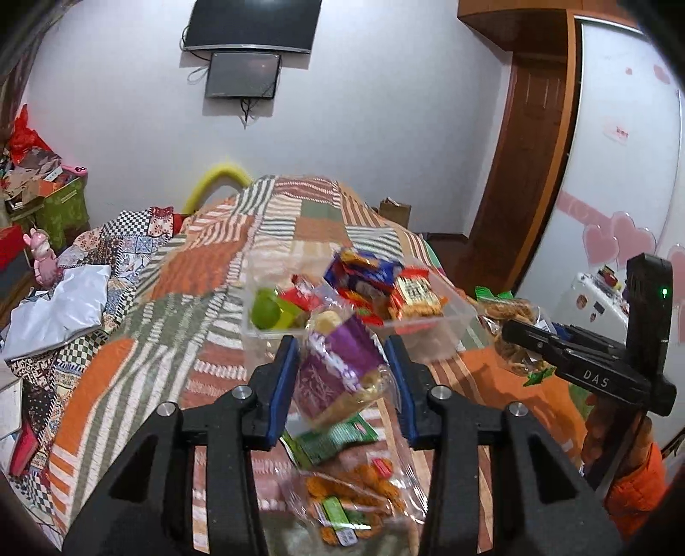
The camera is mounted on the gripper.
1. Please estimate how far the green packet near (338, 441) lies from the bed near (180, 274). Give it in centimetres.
Just about 38.8 centimetres.
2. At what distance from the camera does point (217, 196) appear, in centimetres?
Maybe 140.9 centimetres.
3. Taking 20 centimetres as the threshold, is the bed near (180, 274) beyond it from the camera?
Yep
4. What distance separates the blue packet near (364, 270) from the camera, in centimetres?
It's 24.8 centimetres away.
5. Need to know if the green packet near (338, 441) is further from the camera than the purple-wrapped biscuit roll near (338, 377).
Yep
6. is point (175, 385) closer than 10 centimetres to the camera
Nope
